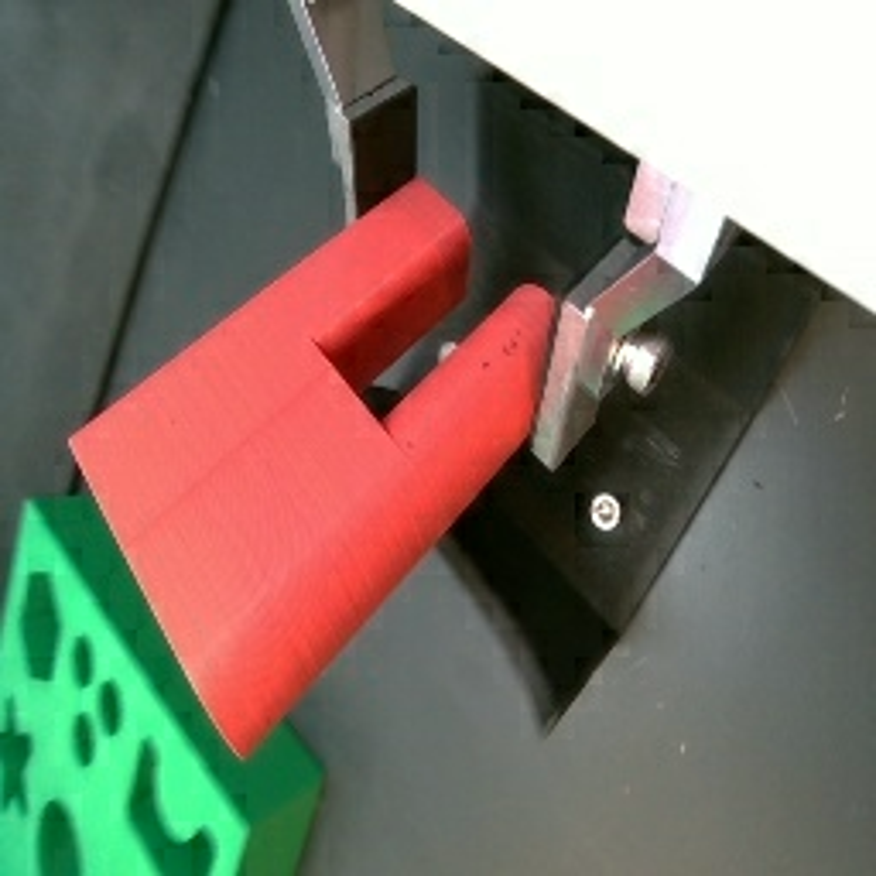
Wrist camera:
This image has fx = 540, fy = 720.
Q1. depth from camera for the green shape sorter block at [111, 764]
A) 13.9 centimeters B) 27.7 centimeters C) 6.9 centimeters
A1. B

